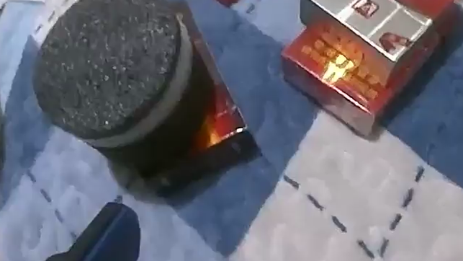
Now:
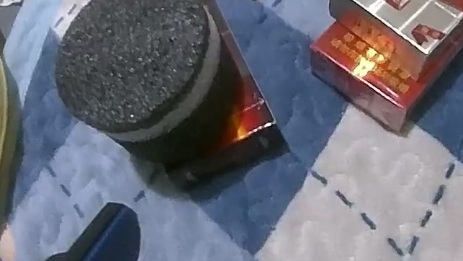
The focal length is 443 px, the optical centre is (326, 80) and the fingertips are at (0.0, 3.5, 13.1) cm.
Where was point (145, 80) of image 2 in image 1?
[119, 88]
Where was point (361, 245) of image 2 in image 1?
[332, 248]
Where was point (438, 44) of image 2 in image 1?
[406, 51]
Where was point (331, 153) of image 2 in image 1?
[303, 157]
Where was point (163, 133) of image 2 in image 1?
[137, 138]
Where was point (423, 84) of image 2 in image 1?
[391, 90]
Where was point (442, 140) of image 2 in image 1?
[411, 144]
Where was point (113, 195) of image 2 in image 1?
[92, 199]
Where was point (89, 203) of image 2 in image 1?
[69, 208]
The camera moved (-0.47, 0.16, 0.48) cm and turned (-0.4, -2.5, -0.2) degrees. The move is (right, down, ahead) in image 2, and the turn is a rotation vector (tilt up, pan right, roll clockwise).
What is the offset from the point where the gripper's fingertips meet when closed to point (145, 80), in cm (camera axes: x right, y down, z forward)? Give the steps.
In image 1: (119, 88)
Lens distortion: too large to triangulate
Depth by eye ≈ 14.5 cm
Right of the camera ≈ -6.3 cm
Down from the camera ≈ 0.0 cm
From the fingertips = (right, down, depth) - fingertips = (-6.3, 0.0, 14.5) - (0.0, 3.5, 13.1) = (-6.3, -3.5, 1.4) cm
Is that point where the fingertips would close? no
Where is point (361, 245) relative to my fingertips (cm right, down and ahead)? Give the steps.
In image 1: (332, 248)
Lens distortion: too large to triangulate
Depth by eye ≈ 18.3 cm
Right of the camera ≈ 1.5 cm
Down from the camera ≈ 7.2 cm
From the fingertips = (right, down, depth) - fingertips = (1.5, 7.2, 18.3) - (0.0, 3.5, 13.1) = (1.5, 3.7, 5.2) cm
Is that point where the fingertips would close? no
